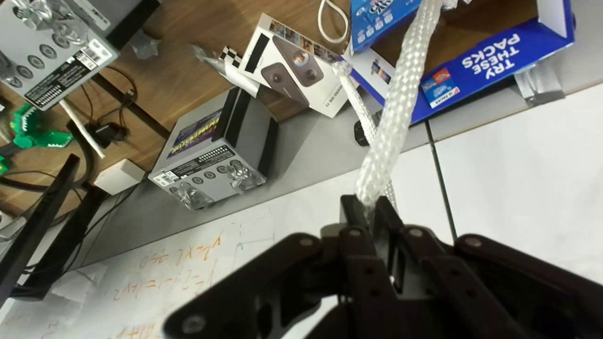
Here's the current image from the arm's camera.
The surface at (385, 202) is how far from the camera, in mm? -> Estimated at 158 mm.
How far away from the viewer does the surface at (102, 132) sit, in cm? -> Estimated at 92.3 cm.
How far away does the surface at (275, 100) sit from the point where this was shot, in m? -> Maybe 0.832 m.
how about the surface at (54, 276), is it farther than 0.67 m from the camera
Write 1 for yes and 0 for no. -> 1
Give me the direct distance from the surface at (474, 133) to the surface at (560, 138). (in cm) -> 11.3 cm or so.
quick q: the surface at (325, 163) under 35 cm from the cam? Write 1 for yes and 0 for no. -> 0
